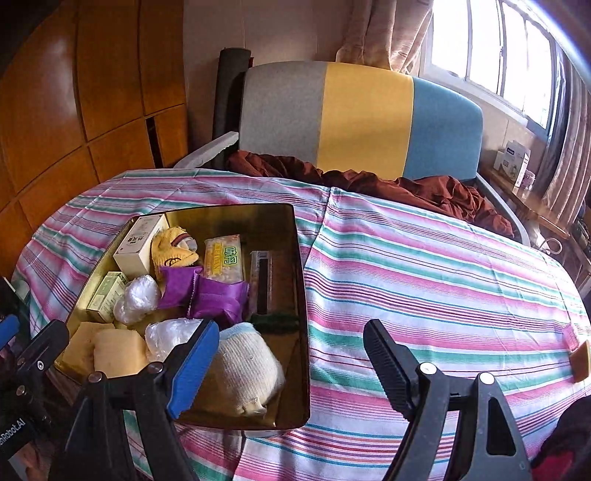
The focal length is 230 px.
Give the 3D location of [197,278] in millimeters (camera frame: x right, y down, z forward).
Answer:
(-111, 42, 240)

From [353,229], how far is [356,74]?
0.80m

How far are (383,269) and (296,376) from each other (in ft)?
0.63

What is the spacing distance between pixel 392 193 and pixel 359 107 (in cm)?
56.1

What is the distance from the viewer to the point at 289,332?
22.8 centimetres

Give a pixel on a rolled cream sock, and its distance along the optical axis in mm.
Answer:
(246, 369), 148 mm

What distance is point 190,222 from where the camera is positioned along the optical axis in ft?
1.09

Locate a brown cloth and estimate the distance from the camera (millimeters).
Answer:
(388, 185), 476 millimeters

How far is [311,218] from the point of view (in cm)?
38.7

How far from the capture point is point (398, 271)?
0.30m

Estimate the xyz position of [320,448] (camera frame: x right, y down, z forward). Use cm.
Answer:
(2.3, 17.7, 13.3)

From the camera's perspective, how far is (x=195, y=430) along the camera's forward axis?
0.14 m

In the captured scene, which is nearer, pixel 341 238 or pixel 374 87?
pixel 341 238

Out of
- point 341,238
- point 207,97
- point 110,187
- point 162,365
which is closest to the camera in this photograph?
point 162,365

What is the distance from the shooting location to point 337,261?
0.32m

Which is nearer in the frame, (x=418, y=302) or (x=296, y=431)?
(x=296, y=431)

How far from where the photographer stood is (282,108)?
0.88 m

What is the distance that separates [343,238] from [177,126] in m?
1.29

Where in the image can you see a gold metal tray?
(301, 267)

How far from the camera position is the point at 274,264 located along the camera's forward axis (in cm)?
27.5
